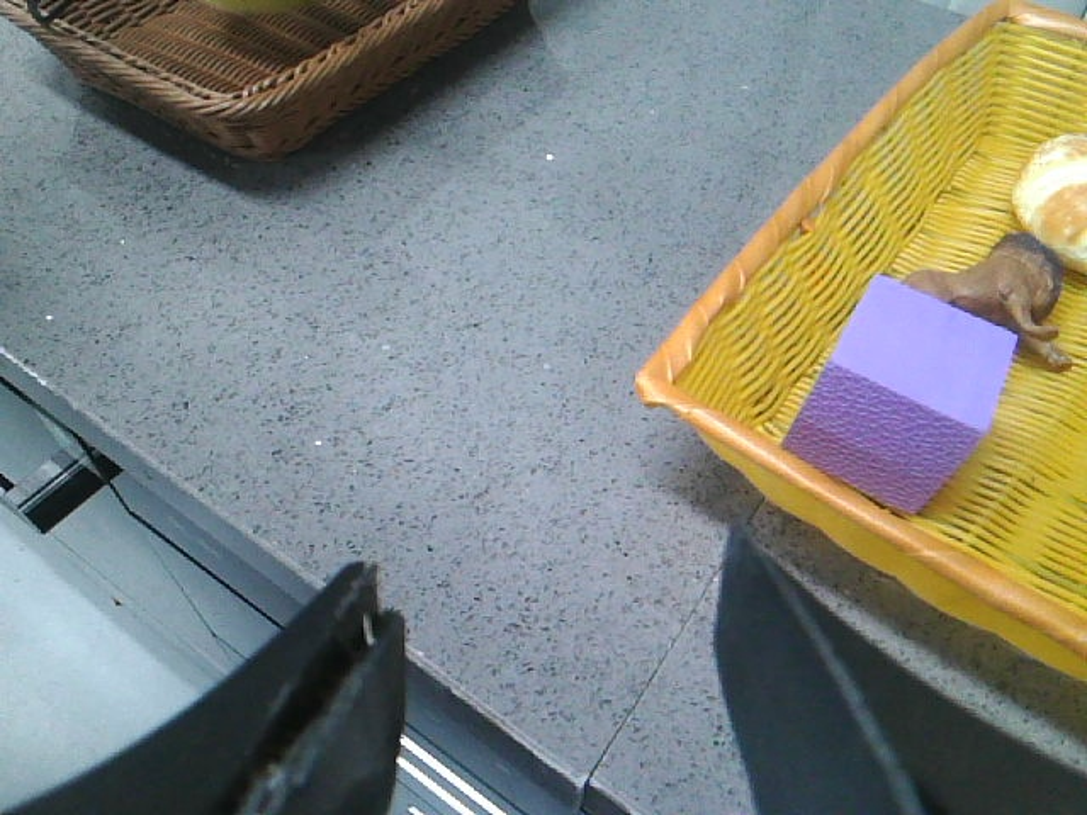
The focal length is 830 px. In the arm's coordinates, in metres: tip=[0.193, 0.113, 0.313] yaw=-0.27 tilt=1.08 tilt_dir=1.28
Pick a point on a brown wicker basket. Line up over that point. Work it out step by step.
Brown wicker basket: at (250, 97)
Spot straight below the gripper: below the image
Error right in the image ≈ -0.148 m
Error up in the image ≈ 0.346 m
Image right, in the arm's axes = (cos(yaw), sin(yaw)) = (cos(-0.27), sin(-0.27)) = (0.964, -0.267)
Image up, in the arm's axes = (-sin(yaw), cos(yaw)) = (0.267, 0.964)
Move = error right × image right + error up × image up = -0.148 × (0.964, -0.267) + 0.346 × (0.267, 0.964) = (-0.050, 0.373) m
New position = tip + move = (0.193, 0.113) + (-0.050, 0.373) = (0.143, 0.486) m
Distance to move = √((-0.050)² + 0.373²) = 0.376 m
Lined up before moving (within 0.02 m)? 0.376 ≥ 0.02, so no
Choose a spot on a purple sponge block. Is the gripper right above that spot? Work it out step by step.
Purple sponge block: at (901, 406)
Spot straight below the gripper: below the image
Error right in the image ≈ 0.132 m
Error up in the image ≈ 0.145 m
Image right, in the arm's axes = (cos(yaw), sin(yaw)) = (cos(-0.27), sin(-0.27)) = (0.964, -0.267)
Image up, in the arm's axes = (-sin(yaw), cos(yaw)) = (0.267, 0.964)
Move = error right × image right + error up × image up = 0.132 × (0.964, -0.267) + 0.145 × (0.267, 0.964) = (0.166, 0.105) m
New position = tip + move = (0.193, 0.113) + (0.166, 0.105) = (0.359, 0.218) m
Distance to move = √(0.166² + 0.105²) = 0.196 m
Lined up (within 0.02 m)? 0.196 ≥ 0.02, so no
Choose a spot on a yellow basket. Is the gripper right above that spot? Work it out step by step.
Yellow basket: at (911, 194)
Spot straight below the gripper: below the image
Error right in the image ≈ 0.203 m
Error up in the image ≈ 0.327 m
Image right, in the arm's axes = (cos(yaw), sin(yaw)) = (cos(-0.27), sin(-0.27)) = (0.964, -0.267)
Image up, in the arm's axes = (-sin(yaw), cos(yaw)) = (0.267, 0.964)
Move = error right × image right + error up × image up = 0.203 × (0.964, -0.267) + 0.327 × (0.267, 0.964) = (0.283, 0.261) m
New position = tip + move = (0.193, 0.113) + (0.283, 0.261) = (0.476, 0.374) m
Distance to move = √(0.283² + 0.261²) = 0.385 m
Lined up (within 0.02 m)? 0.385 ≥ 0.02, so no
